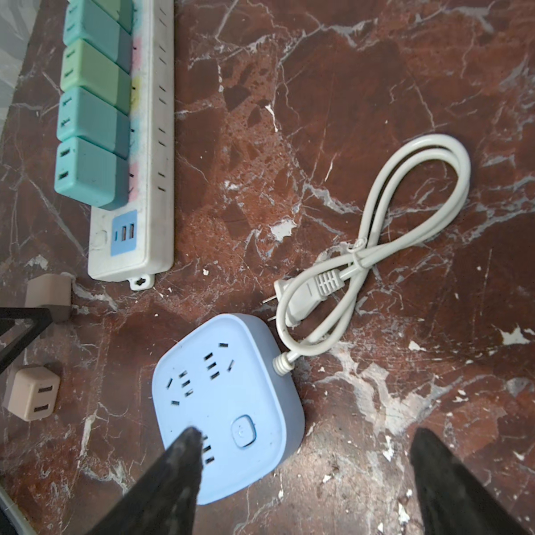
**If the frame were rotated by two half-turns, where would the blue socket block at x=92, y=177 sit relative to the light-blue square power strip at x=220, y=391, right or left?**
left

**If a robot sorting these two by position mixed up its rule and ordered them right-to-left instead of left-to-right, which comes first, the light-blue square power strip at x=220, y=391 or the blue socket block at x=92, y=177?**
the light-blue square power strip

